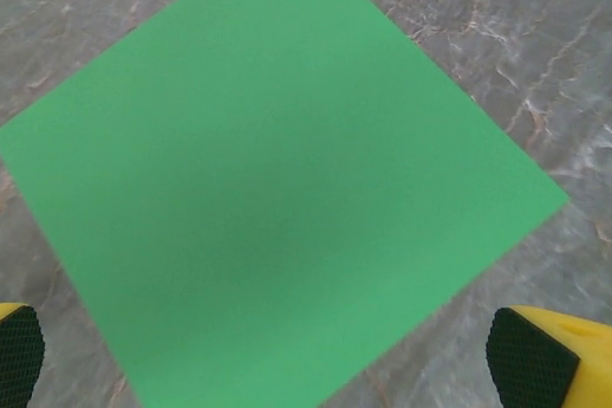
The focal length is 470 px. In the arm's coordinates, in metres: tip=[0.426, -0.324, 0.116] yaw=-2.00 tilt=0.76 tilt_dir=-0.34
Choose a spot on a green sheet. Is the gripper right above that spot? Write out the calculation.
Green sheet: at (261, 185)
Where the gripper would land: (288, 311)
Offset right in the image ≈ -0.010 m
Offset up in the image ≈ 0.054 m
Image right, in the arm's axes = (cos(yaw), sin(yaw)) = (cos(-2.00), sin(-2.00)) = (-0.416, -0.909)
Image up, in the arm's axes = (-sin(yaw), cos(yaw)) = (0.909, -0.416)
Move = offset right * image right + offset up * image up = -0.010 * (-0.416, -0.909) + 0.054 * (0.909, -0.416) = (0.053, -0.013) m
New position = tip + move = (0.426, -0.324) + (0.053, -0.013) = (0.479, -0.337) m
Length of the move = sqrt(0.053^2 + (-0.013)^2) = 0.055 m
Lined up (within 0.02 m)? 0.055 >= 0.02, so no
